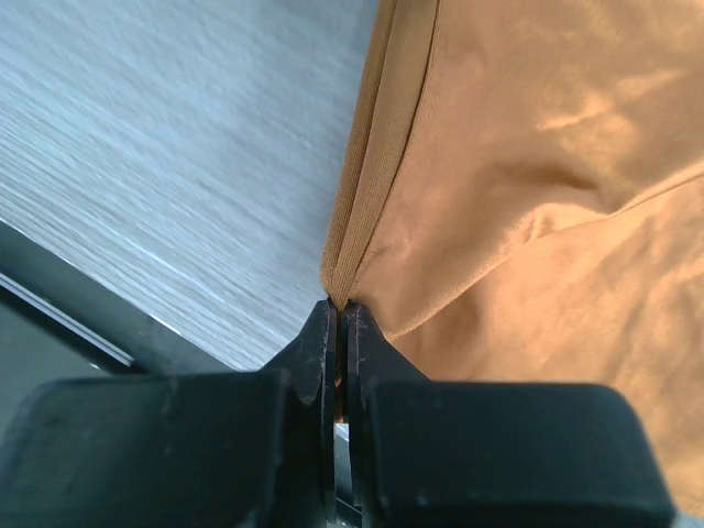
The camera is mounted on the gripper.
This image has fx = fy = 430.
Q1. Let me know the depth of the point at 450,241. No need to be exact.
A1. Roughly 18 cm.

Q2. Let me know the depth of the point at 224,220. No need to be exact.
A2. Roughly 21 cm.

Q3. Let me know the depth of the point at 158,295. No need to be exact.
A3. Roughly 22 cm.

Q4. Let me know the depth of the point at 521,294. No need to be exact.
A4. Roughly 19 cm.

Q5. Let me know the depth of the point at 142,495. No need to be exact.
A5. Roughly 3 cm.

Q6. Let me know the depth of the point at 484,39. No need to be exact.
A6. Roughly 17 cm.

